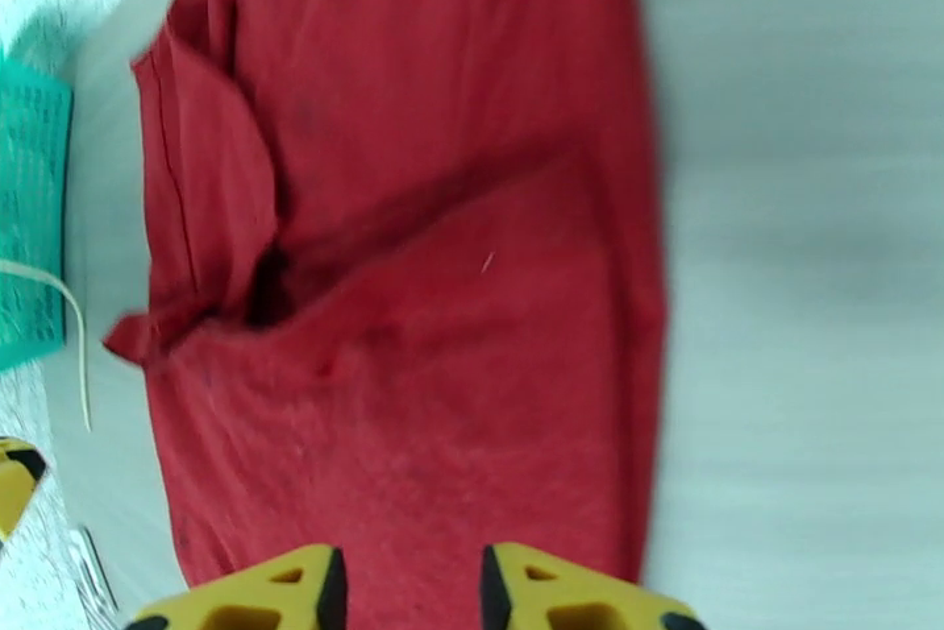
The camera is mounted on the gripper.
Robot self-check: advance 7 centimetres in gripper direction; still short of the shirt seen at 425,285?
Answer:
yes
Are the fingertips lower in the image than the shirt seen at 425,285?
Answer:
Yes.
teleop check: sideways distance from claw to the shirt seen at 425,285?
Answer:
Roughly 0.2 centimetres to the left.
